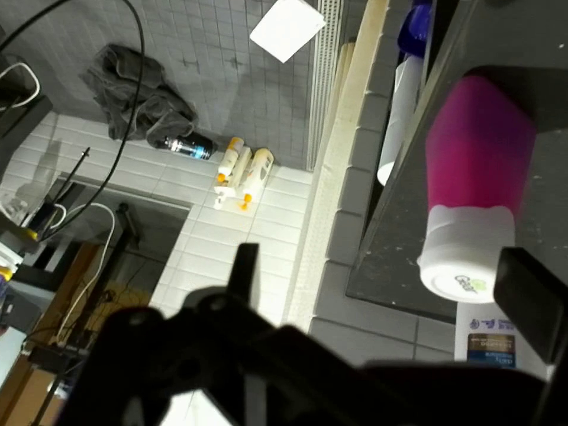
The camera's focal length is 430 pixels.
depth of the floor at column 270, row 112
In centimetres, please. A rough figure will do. 173 cm
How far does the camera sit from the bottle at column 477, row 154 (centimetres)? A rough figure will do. 19 cm
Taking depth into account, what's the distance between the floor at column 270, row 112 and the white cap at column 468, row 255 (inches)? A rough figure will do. 64 in
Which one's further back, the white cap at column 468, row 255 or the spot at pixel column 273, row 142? the spot at pixel column 273, row 142
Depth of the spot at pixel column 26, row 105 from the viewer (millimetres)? 2051 mm
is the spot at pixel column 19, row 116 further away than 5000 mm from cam no
